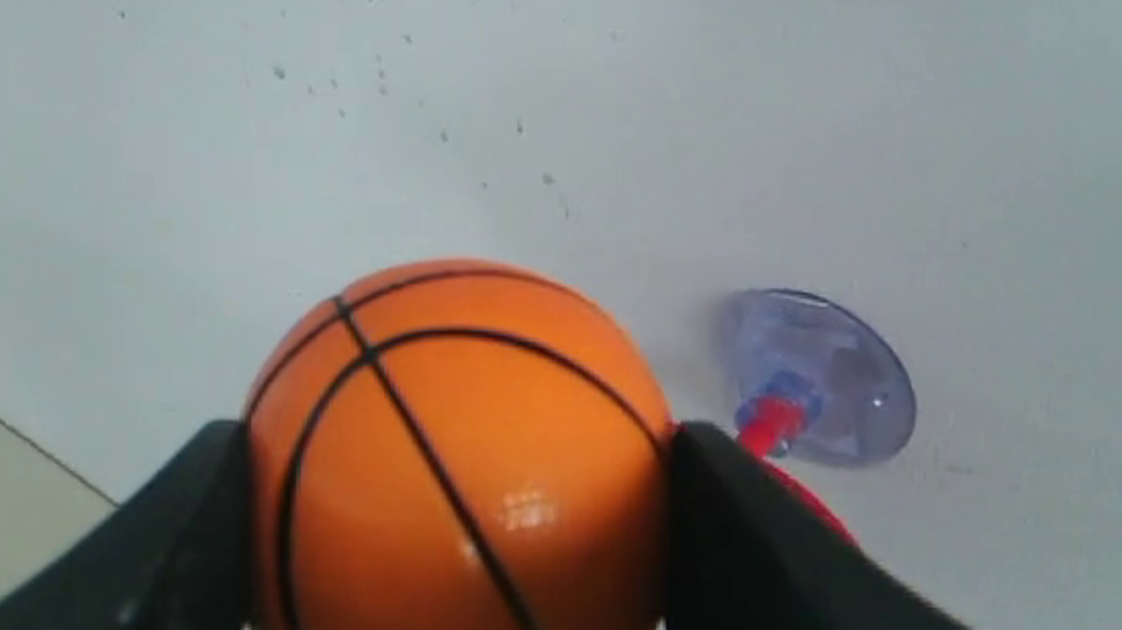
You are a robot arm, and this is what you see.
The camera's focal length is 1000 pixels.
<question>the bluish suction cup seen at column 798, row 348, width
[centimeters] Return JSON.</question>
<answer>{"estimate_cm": 3.7}</answer>
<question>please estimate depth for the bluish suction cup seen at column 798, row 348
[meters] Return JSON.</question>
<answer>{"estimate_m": 0.199}</answer>
